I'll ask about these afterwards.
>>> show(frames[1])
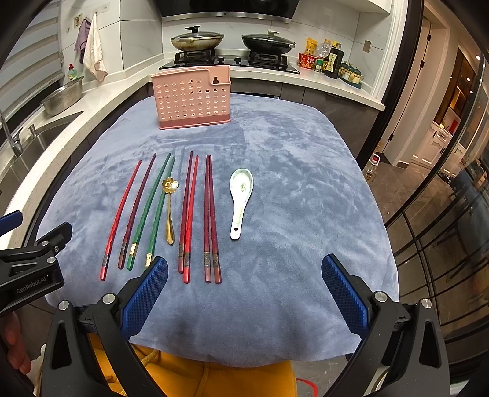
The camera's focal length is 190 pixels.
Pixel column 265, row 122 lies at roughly 45.4 centimeters from the camera.
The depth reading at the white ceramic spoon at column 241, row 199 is 29.2 centimeters.
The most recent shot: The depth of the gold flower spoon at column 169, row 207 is 27.8 centimeters.
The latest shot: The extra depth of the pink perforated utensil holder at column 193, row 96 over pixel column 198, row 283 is 16.1 centimeters.
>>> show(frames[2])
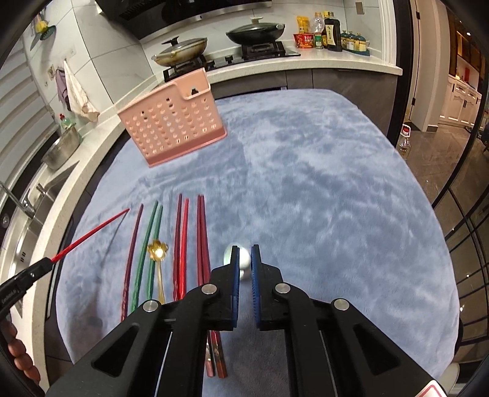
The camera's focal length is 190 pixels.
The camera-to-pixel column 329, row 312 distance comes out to 6.5 centimeters.
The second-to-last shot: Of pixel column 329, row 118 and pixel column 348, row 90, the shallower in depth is pixel column 348, row 90.
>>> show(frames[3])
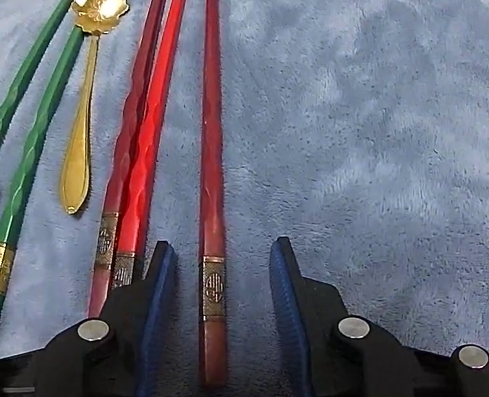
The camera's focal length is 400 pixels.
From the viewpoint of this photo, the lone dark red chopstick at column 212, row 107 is 14.7 centimeters away.
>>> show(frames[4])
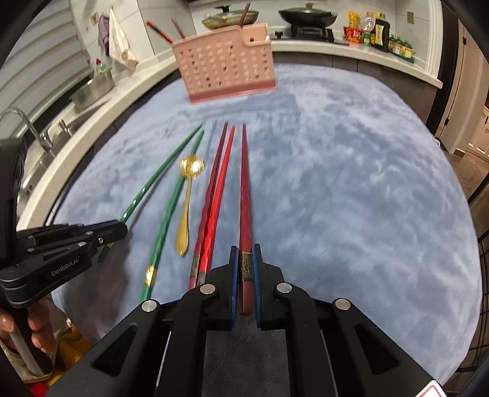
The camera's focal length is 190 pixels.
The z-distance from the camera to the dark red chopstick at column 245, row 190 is 17.9 centimeters.
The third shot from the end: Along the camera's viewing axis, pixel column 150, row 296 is 19.6 centimeters out.
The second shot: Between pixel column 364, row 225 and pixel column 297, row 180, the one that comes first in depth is pixel column 364, row 225.
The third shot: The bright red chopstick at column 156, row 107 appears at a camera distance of 14.7 centimeters.
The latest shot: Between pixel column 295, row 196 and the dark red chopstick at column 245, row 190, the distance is 4.8 centimeters.
